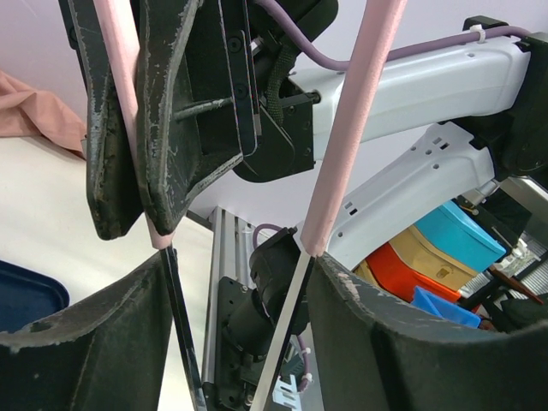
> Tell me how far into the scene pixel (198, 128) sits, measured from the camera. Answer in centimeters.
14.2
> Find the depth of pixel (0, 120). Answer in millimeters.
447
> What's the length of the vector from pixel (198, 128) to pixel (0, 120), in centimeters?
45.1
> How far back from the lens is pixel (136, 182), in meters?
0.089
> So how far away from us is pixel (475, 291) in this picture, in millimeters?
3652
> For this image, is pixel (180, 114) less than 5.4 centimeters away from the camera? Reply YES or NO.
NO
